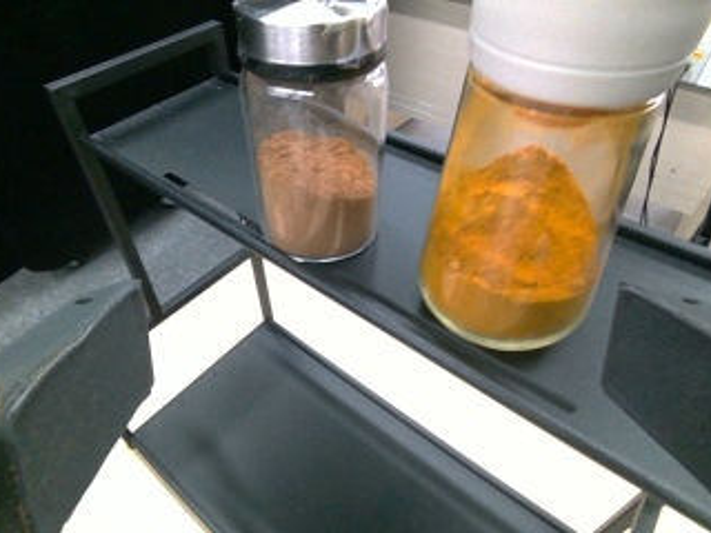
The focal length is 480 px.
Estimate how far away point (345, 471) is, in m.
0.431
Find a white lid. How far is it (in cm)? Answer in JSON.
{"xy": [574, 52], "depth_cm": 11.6}
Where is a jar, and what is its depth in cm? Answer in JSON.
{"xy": [312, 43], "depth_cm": 16.2}
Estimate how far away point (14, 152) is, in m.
1.157
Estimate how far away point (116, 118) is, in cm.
134.9
